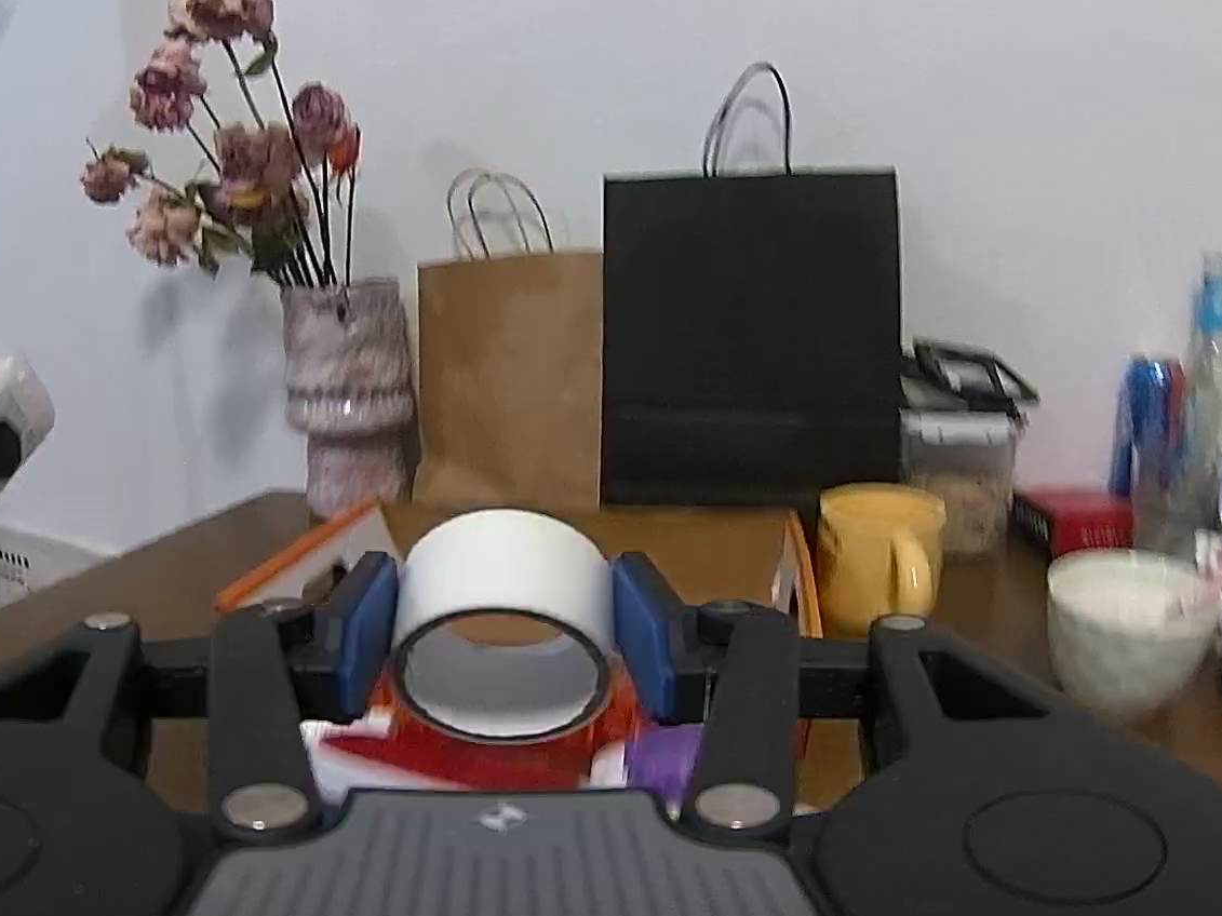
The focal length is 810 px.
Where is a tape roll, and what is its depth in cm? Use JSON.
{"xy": [500, 558], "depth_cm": 13.0}
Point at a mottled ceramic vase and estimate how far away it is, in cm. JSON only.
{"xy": [350, 374], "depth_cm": 77.8}
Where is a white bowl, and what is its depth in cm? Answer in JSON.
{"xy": [1118, 651], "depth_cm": 31.7}
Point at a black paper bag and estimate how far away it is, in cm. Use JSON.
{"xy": [752, 296], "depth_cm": 63.2}
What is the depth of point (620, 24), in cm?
74.1
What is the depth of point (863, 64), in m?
0.663
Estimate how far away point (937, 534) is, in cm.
49.3
